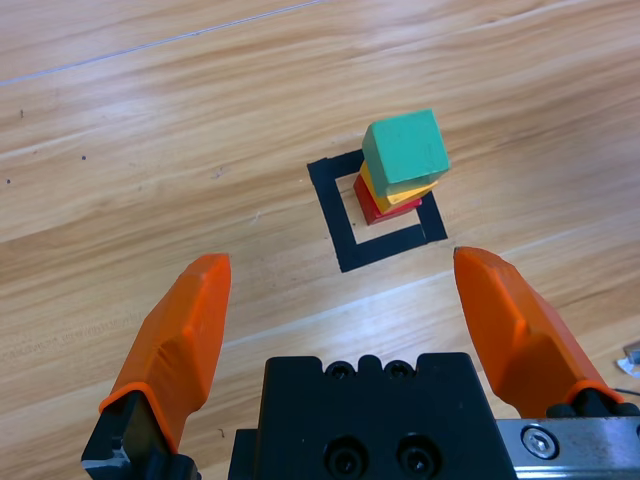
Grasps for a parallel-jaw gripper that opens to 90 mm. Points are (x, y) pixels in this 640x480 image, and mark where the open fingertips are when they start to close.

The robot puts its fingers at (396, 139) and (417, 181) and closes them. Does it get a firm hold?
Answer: No

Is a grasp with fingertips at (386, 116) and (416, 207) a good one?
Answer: Yes

